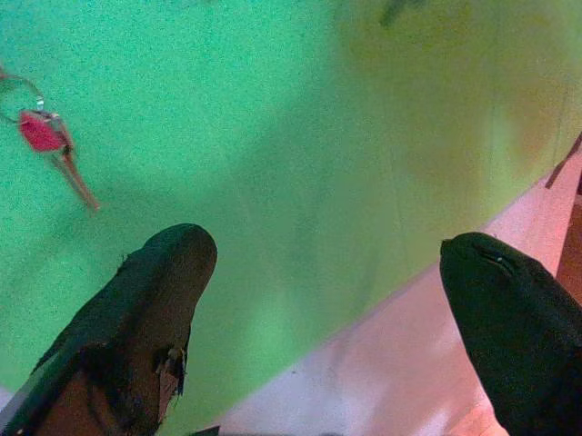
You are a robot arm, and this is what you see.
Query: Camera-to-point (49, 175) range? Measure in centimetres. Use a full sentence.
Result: The distance from the camera to point (49, 175) comes out to 16.5 cm.
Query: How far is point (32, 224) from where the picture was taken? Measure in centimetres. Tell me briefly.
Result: Along the camera's viewing axis, point (32, 224) is 17.1 cm out.
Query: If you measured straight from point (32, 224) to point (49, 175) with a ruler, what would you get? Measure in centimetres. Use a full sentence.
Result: The vector from point (32, 224) to point (49, 175) has a length of 2.6 cm.
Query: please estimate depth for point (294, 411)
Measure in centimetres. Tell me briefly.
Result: The depth of point (294, 411) is 36.2 cm.
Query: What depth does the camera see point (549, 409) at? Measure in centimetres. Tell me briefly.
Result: The distance from the camera to point (549, 409) is 6.1 cm.
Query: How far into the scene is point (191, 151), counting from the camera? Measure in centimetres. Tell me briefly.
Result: From the lens, point (191, 151) is about 19.4 cm away.
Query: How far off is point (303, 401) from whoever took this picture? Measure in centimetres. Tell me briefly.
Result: Point (303, 401) has a depth from the camera of 36.1 cm.
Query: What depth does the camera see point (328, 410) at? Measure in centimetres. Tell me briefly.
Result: The photo places point (328, 410) at a depth of 39.4 cm.
